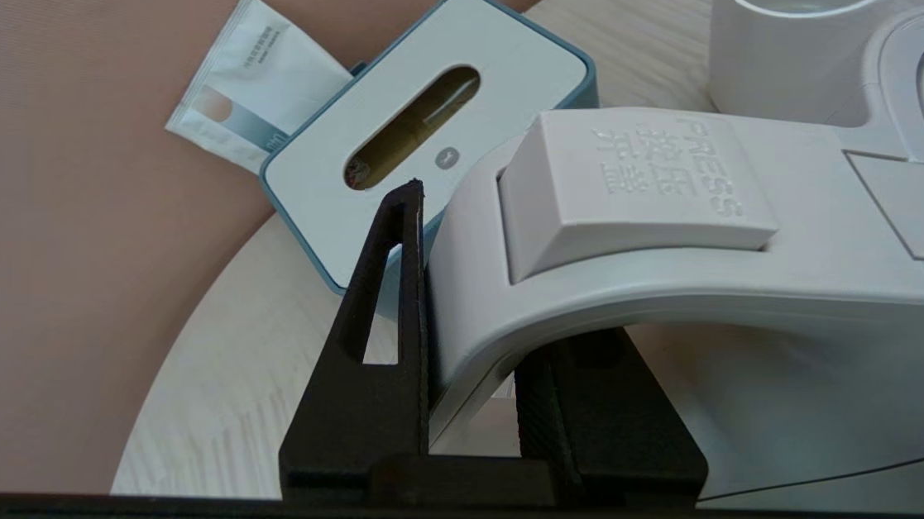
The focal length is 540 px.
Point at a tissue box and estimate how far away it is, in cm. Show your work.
Pixel: (418, 130)
Edge pixels: (300, 243), (545, 30)
Size in the image = √((545 − 300)² + (243 − 30)²) = 325 px
Actual size ≈ 17.5 cm
Distance = focal length × actual size ÷ size in the image = 540 × 17.5 ÷ 325 = 29.1 cm
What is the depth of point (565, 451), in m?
0.075
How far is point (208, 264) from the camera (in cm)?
45.3
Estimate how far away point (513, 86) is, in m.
0.285
